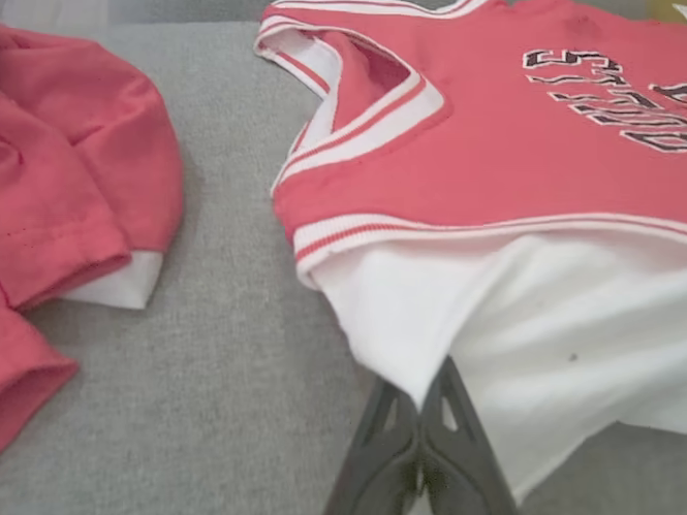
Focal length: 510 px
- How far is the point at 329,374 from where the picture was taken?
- 6.4 inches
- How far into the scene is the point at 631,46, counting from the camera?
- 12.7 inches
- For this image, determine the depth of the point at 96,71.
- 7.8 inches
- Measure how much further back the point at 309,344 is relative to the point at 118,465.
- 1.0 inches
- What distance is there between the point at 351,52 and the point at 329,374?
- 6.7 inches
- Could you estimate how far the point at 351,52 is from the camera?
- 10.4 inches
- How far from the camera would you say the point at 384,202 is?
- 6.6 inches
